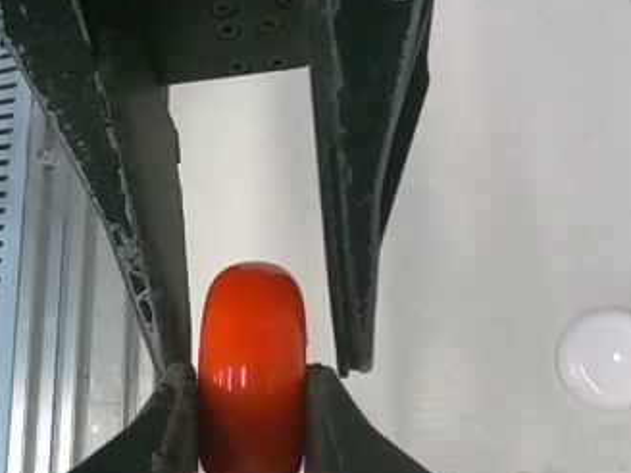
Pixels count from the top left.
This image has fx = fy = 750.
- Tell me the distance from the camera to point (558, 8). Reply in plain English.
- The estimated depth of point (558, 8) from the camera is 44.3 centimeters.
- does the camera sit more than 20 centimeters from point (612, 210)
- yep
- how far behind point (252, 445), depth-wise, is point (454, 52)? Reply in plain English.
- The depth of point (454, 52) minus the depth of point (252, 445) comes out to 31.4 centimeters.
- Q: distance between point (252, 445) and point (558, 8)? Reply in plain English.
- The distance from point (252, 445) to point (558, 8) is 38.3 centimeters.
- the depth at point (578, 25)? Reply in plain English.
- As far as I can tell, point (578, 25) is 43.8 centimeters from the camera.
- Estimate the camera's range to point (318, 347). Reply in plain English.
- The range from the camera to point (318, 347) is 40.5 centimeters.
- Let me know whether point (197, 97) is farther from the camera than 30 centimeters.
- yep
